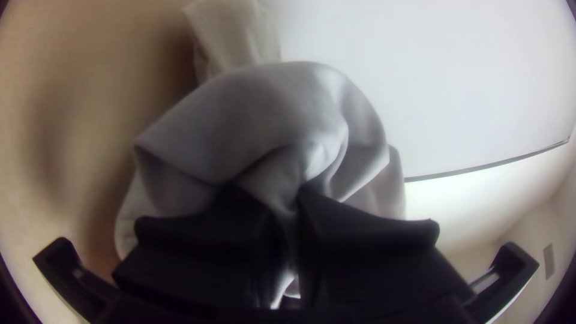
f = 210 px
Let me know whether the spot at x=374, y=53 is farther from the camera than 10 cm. Yes
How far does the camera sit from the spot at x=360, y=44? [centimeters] Estimated at 31.3 cm.
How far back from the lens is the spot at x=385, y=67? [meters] The depth is 0.328 m.
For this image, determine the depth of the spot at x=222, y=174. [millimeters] Looks like 82 mm.
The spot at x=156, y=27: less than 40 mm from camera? No
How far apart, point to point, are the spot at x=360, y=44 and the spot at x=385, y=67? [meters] Roughly 0.063 m in a straight line.
